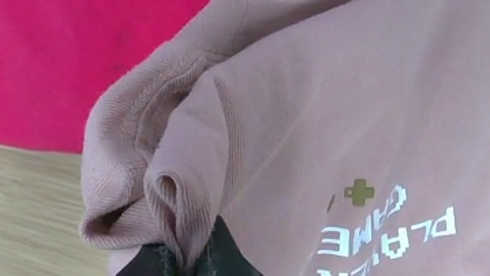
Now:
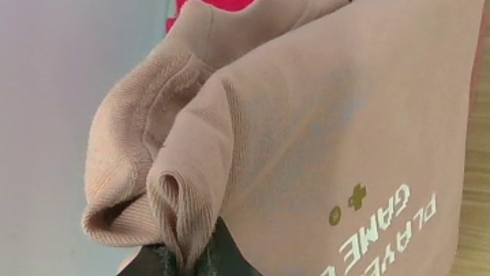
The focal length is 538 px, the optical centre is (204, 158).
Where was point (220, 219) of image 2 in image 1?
moved
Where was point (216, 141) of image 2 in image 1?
moved
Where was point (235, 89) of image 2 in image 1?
moved
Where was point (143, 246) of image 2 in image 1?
on the gripper
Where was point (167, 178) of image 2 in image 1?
moved
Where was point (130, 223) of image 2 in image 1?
moved
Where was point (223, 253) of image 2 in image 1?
on the gripper
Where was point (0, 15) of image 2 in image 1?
out of view
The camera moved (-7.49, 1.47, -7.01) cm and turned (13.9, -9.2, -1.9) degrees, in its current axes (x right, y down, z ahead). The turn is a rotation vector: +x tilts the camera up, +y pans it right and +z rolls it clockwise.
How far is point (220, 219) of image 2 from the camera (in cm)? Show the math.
In image 1: it moved, so can't triangulate
Depth ≈ 13.8 cm
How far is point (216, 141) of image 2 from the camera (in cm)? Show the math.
In image 1: it moved, so can't triangulate
Depth ≈ 12.9 cm
